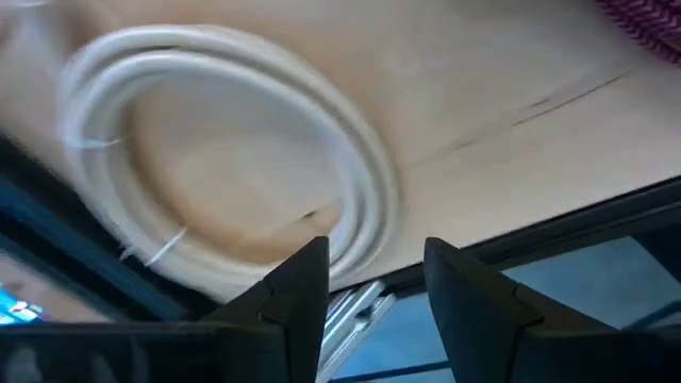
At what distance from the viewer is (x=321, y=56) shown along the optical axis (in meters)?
0.117

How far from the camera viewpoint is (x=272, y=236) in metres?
0.176

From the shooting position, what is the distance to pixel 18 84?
144 mm

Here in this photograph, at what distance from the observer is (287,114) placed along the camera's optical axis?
0.433ft

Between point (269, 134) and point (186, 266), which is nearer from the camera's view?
point (269, 134)

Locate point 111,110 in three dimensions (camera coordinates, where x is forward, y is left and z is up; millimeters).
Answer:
(139, 95, 35)

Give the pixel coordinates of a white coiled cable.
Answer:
(214, 139)

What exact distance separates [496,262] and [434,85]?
0.291 ft

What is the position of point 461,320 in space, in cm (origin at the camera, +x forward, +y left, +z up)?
(7.4, -2.6, -2.7)

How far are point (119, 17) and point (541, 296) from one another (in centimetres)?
15.3

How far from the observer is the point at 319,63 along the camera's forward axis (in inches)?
4.66

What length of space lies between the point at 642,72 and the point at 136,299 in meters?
0.264

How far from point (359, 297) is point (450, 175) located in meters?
0.084

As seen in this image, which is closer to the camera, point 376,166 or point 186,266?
point 376,166

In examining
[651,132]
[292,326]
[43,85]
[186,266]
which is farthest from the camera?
[186,266]

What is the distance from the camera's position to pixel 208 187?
0.162 meters

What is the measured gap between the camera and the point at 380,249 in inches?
6.51

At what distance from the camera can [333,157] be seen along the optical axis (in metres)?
0.138
